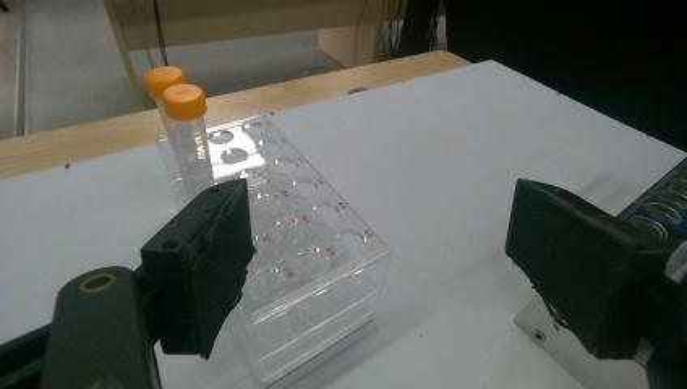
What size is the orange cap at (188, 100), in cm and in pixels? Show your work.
True size ≈ 2.0 cm
Edge pixels: (165, 105), (205, 98)
Size in pixels = √((205 − 165)² + (105 − 98)²) = 41 px
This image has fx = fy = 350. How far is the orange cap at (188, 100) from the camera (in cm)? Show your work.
Depth = focal length × true size / size in pixels = 350 × 2.0 / 41 = 17.1 cm
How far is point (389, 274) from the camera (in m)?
0.26
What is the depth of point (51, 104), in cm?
160.9
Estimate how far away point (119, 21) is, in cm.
122.9
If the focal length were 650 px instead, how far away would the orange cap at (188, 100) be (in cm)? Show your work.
Depth = focal length × true size / size in pixels = 650 × 2.0 / 41 = 31.7 cm
